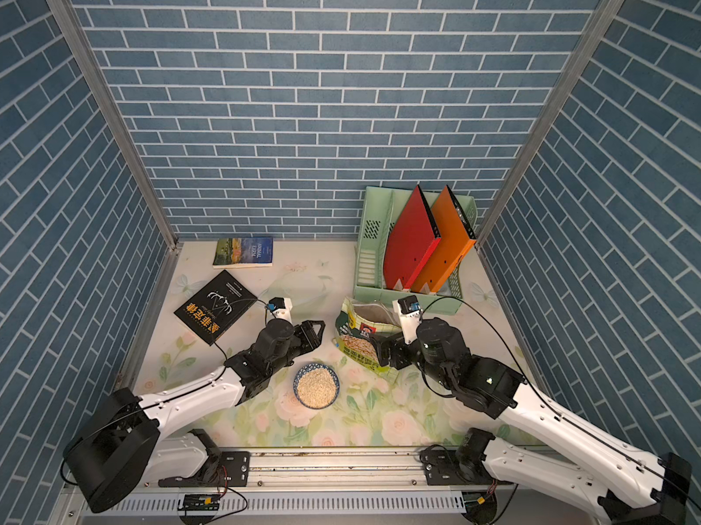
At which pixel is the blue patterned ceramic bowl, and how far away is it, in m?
(316, 386), 0.810 m
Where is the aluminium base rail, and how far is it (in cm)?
(286, 487), 73.3 cm
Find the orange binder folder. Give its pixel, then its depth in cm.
(454, 230), 85.1 cm
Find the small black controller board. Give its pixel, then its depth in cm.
(192, 502), 73.0 cm
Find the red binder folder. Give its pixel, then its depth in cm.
(416, 229), 82.9 cm
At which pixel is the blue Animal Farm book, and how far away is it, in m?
(230, 252), 1.184 m
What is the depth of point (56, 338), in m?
0.702
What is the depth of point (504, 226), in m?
1.128
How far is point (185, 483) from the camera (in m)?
0.726
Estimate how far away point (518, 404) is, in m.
0.483
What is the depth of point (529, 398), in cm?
49.0
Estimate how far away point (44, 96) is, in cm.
67.9
